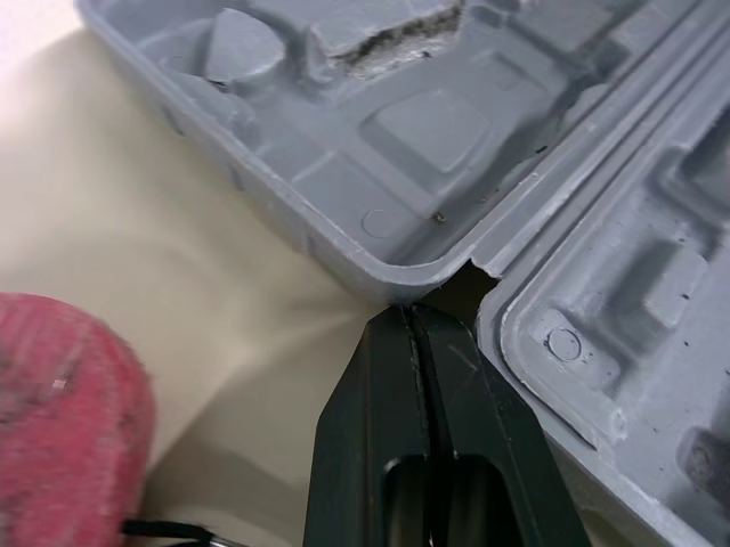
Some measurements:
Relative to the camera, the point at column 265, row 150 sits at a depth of 0.12 metres.
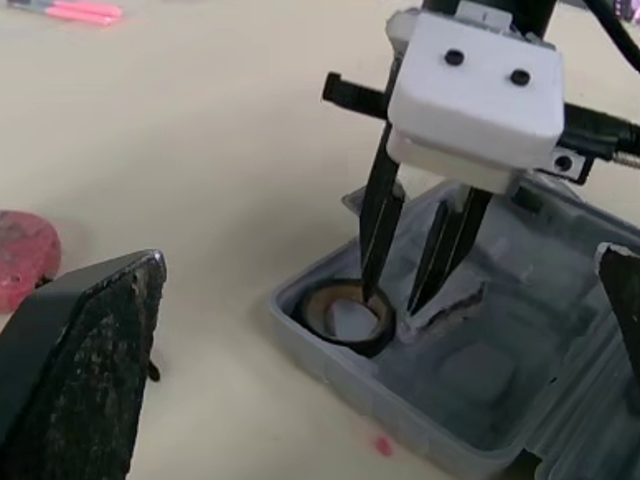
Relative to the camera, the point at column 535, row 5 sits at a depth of 0.22 metres.
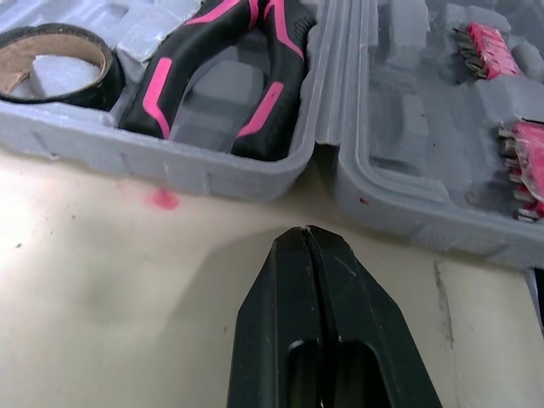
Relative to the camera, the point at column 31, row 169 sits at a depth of 0.11 metres.
